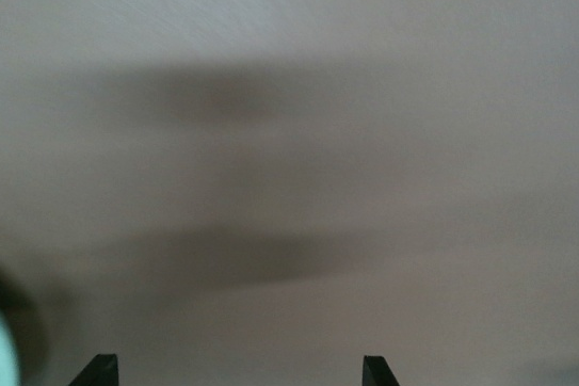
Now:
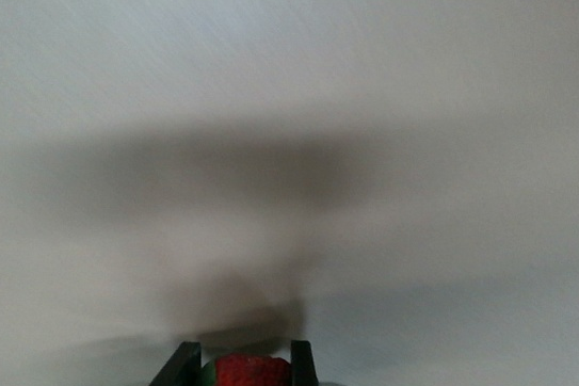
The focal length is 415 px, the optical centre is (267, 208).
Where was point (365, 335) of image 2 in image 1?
out of view
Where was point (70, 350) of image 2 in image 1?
out of view
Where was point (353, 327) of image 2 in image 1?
out of view
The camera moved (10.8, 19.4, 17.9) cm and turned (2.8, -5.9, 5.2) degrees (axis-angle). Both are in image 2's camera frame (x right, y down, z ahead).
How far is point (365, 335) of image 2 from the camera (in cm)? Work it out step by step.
In image 1: out of view, so can't triangulate
Depth ~ 15.2 cm
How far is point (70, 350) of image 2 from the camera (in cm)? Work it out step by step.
In image 1: out of view, so can't triangulate
Depth ~ 14.6 cm
